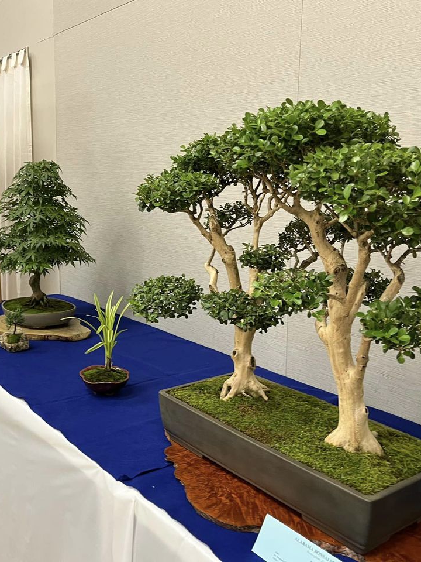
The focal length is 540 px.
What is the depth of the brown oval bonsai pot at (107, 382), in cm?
142.8
